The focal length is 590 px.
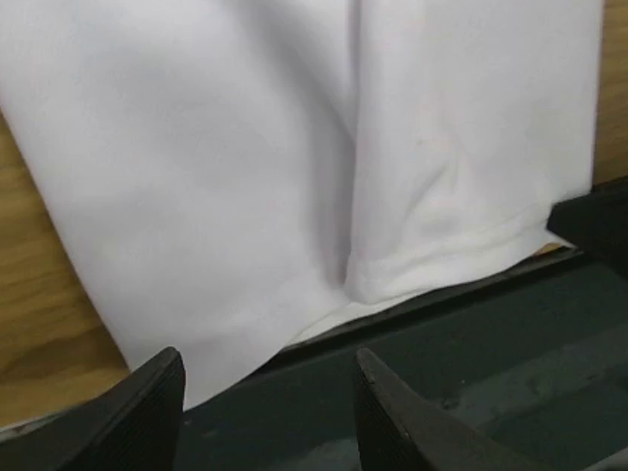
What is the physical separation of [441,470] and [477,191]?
0.154 m

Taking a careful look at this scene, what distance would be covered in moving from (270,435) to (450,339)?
0.084m

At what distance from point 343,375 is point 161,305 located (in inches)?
3.18

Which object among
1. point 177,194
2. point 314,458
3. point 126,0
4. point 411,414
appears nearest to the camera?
point 411,414

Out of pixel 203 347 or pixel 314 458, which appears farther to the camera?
pixel 314 458

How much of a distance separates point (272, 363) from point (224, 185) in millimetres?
69

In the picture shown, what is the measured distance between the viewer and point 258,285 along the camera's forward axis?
192mm

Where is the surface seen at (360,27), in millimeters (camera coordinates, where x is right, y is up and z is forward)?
(13, 59, 176)

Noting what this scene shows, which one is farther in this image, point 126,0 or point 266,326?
point 266,326

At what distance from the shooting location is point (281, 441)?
21.7 centimetres

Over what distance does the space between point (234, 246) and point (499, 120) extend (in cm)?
10.4

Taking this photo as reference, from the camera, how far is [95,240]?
163 mm

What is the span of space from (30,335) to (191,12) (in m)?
0.101

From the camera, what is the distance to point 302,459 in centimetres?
22.4

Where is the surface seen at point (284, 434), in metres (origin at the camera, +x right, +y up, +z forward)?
(-0.011, -0.076, 0.217)

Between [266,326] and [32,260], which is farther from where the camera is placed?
[266,326]

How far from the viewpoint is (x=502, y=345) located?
258mm

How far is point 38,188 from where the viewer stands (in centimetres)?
15.6

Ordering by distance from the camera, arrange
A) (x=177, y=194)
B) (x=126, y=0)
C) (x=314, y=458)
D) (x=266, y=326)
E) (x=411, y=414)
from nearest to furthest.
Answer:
(x=411, y=414) < (x=126, y=0) < (x=177, y=194) < (x=266, y=326) < (x=314, y=458)

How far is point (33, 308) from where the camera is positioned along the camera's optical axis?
163mm

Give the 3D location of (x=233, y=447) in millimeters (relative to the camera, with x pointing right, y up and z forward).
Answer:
(-30, -78, 208)

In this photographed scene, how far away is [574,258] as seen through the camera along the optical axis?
26.3cm

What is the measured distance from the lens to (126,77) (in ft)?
0.510
